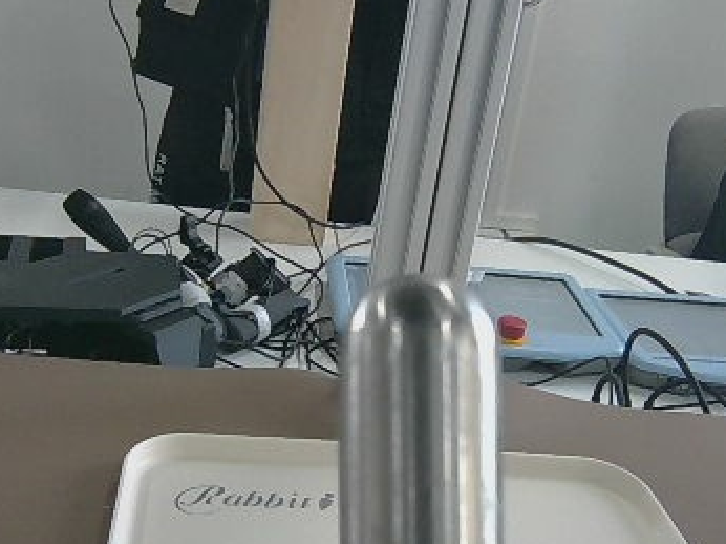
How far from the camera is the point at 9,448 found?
53.9cm

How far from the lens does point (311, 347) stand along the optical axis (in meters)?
0.958

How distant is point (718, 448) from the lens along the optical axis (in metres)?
0.658

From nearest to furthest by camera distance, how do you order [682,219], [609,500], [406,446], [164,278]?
[406,446] → [609,500] → [164,278] → [682,219]

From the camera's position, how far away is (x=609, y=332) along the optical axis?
1.018m

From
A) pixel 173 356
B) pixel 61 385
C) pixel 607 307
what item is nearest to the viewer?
pixel 61 385

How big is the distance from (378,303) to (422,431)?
0.016 meters

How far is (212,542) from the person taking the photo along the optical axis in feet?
1.588

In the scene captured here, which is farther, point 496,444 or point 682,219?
point 682,219

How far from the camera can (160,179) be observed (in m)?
1.635

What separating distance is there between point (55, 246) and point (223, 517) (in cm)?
37.0

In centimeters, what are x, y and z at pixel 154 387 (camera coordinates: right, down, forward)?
(-13.5, 7.5, 62.8)

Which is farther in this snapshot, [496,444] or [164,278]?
[164,278]

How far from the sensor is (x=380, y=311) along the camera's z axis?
11.0cm

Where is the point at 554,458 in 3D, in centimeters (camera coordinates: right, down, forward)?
(11.7, 11.4, 58.9)

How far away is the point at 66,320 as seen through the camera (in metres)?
0.684

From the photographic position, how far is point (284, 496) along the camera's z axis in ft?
1.742

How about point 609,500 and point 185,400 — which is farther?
point 185,400

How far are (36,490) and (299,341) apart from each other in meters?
0.476

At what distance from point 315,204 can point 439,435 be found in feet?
3.727

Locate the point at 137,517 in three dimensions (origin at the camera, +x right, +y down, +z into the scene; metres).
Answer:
(-0.116, 0.126, 0.493)

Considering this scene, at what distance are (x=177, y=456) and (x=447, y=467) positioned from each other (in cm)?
46.8

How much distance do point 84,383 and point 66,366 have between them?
0.085 ft
